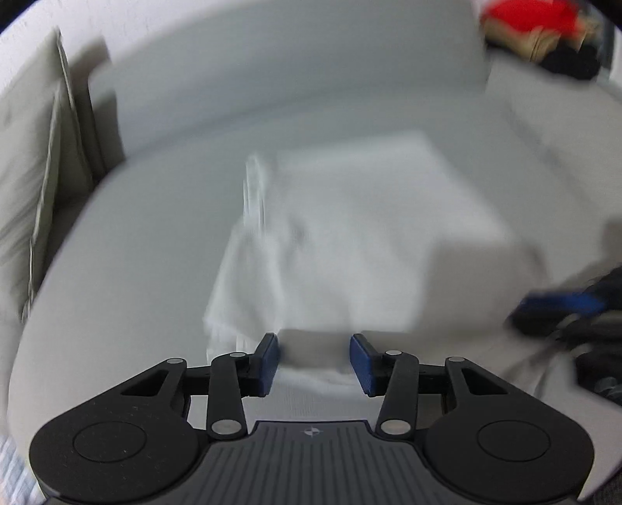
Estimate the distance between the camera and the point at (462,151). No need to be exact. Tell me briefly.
28 cm from the camera.
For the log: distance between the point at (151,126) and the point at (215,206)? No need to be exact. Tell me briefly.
roughly 37 cm
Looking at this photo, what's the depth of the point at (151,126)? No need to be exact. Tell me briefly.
Depth: 47 cm.
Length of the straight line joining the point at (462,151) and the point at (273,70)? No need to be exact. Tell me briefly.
It's about 36 cm.
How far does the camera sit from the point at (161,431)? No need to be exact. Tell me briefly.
Roughly 5 cm from the viewpoint.
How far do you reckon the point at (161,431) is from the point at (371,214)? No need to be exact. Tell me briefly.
They're about 21 cm apart.
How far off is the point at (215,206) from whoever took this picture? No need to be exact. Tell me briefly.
Roughly 29 cm from the viewpoint.
